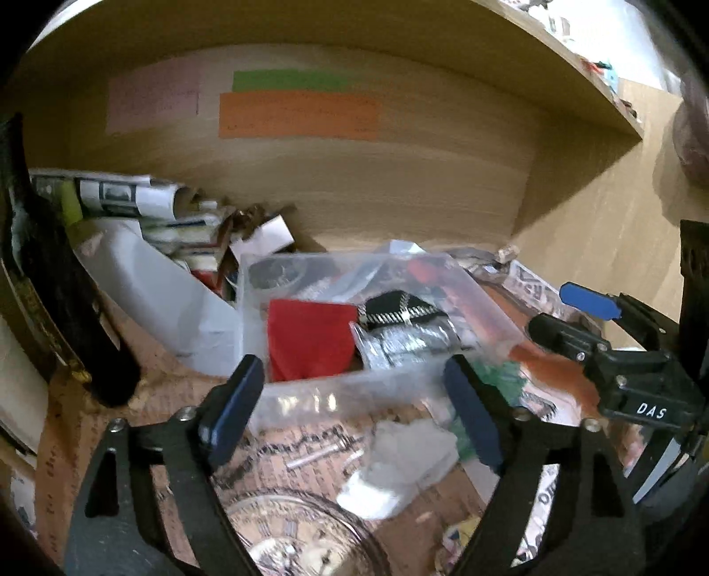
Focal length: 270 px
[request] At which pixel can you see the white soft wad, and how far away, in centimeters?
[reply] [399, 465], 14.9 cm
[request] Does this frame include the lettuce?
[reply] No.
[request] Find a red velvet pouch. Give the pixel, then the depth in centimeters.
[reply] [310, 337], 21.6 cm
